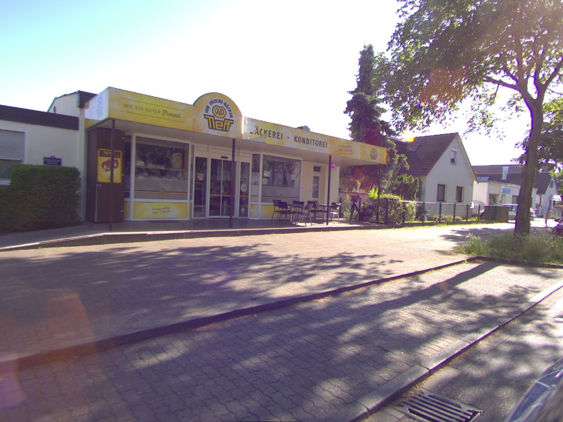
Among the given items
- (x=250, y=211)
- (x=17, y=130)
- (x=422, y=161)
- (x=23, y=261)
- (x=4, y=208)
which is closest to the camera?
(x=23, y=261)

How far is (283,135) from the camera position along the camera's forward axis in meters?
11.7

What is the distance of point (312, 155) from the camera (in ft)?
50.0

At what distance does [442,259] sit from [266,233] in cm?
482

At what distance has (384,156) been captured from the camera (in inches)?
626

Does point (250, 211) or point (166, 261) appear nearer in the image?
point (166, 261)

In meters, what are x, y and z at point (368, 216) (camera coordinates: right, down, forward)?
(4.01, 0.24, 16.42)

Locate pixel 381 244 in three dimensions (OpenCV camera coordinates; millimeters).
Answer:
(2870, 927, 10251)

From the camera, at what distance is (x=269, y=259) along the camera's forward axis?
7.04 m

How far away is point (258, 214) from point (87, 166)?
6167 mm

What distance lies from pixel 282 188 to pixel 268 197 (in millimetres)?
809

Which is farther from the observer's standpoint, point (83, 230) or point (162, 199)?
point (162, 199)

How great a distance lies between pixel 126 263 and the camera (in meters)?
5.95

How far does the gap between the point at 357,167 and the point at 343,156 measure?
4.94 metres

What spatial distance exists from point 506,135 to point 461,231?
4460 mm

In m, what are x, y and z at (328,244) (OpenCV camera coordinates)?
(1.27, 0.87, 9.51)

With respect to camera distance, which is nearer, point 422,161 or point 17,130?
point 17,130

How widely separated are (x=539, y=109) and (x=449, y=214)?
1345 cm

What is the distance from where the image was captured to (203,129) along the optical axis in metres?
9.69

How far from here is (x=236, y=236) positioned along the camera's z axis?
9615 mm

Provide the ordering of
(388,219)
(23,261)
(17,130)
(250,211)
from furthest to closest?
(388,219), (250,211), (17,130), (23,261)

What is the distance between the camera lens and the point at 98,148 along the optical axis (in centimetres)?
931

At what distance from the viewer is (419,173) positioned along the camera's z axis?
2043cm
